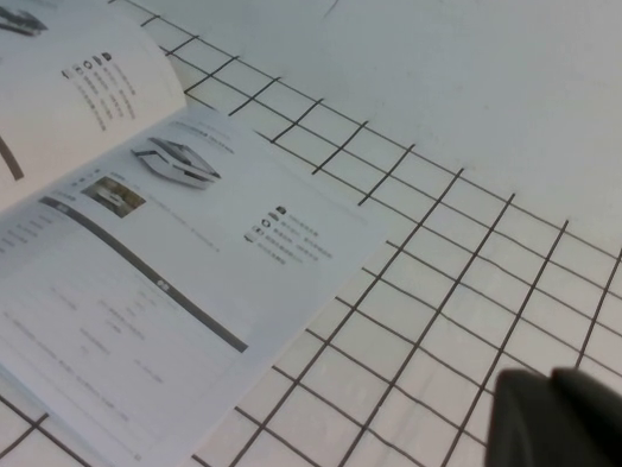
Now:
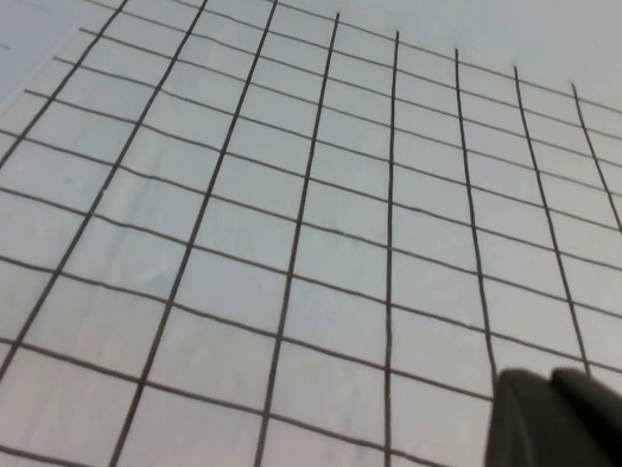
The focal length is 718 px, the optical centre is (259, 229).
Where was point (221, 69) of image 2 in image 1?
[497, 298]
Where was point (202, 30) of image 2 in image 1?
[488, 252]
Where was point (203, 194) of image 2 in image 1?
[457, 428]
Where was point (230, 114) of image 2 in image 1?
[496, 348]
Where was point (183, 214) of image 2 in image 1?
[437, 445]
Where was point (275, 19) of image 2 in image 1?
[559, 249]
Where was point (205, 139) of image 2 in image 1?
[470, 371]
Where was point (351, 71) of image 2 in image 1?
[621, 318]
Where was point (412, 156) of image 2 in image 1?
out of view
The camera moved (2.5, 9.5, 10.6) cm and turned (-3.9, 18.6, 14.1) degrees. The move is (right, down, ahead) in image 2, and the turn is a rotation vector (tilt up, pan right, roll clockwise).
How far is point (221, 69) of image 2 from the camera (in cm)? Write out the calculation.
Match in image 1: (497, 298)
Lens distortion: small
With the camera's turn undone = (497, 298) rotated by (3.9, -18.6, -14.1) degrees = (261, 218)
Disparity in y = 218 - 69 = 149 px
Pixels from centre = 218 - 229 = -11 px
Depth = (focal length * move down - pixels from centre * move ahead) / disparity = (718 * 9.5 - (-11) * 10.6) / 149 = (6821 - (-116.6)) / 149 = 6937.6 / 149 = 46.6 cm
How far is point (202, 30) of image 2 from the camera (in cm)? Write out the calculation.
Match in image 1: (488, 252)
Lens distortion: small
With the camera's turn undone = (488, 252) rotated by (3.9, -18.6, -14.1) degrees = (243, 177)
Disparity in y = 177 - 30 = 147 px
Pixels from centre = 177 - 229 = -52 px
Depth = (focal length * move down - pixels from centre * move ahead) / disparity = (718 * 9.5 - (-52) * 10.6) / 147 = (6821 - (-551.2)) / 147 = 7372.2 / 147 = 50.2 cm
